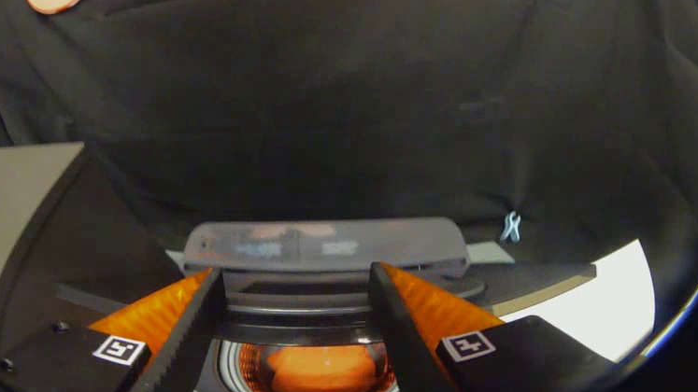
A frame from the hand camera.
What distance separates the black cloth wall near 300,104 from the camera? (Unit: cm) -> 64.5
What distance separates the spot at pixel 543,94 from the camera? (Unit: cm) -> 69.4
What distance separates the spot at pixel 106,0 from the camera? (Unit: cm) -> 33.8
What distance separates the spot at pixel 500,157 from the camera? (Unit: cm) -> 85.7
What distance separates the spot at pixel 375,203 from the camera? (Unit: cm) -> 93.2
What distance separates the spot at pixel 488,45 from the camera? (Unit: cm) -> 57.5
